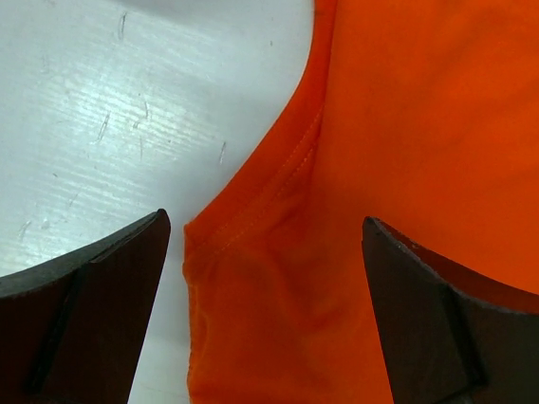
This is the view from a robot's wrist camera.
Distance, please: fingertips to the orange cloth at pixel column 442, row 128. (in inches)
5.8 in

